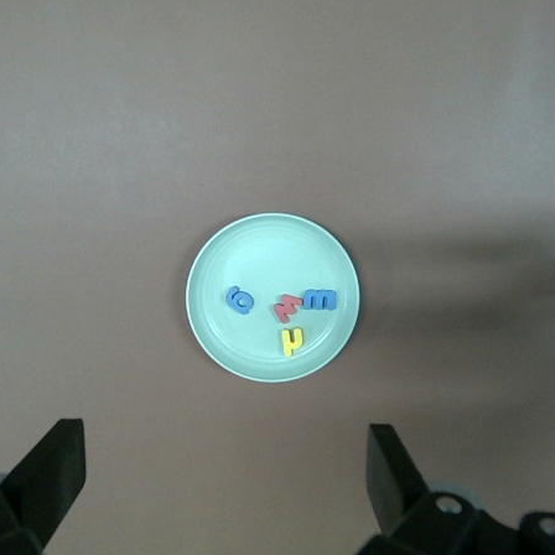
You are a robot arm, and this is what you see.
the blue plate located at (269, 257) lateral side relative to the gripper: Right
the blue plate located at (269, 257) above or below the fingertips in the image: Above
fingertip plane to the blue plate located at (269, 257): 40.7 cm
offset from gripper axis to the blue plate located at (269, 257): 2.3 cm right and 3.6 cm up
